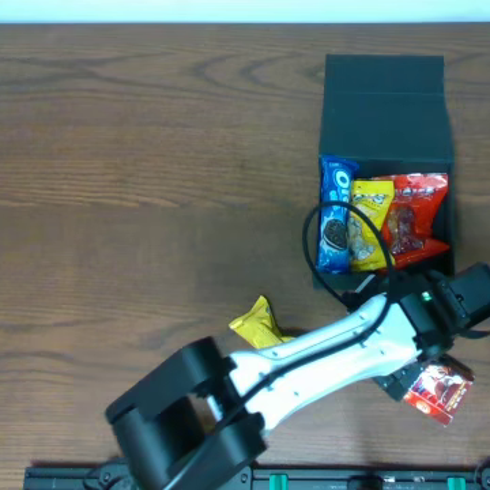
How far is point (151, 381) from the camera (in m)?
0.451
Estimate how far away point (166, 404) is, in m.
0.444
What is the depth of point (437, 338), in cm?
55.3
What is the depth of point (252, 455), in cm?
41.8
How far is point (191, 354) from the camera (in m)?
0.439
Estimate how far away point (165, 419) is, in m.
0.465
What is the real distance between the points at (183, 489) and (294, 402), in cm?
9.7
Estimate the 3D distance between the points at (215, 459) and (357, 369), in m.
0.136
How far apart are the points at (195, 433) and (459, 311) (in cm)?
28.4
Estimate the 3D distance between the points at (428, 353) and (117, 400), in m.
0.268
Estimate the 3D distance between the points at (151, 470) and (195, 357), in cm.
9.2
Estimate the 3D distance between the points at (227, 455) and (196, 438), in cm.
6.5
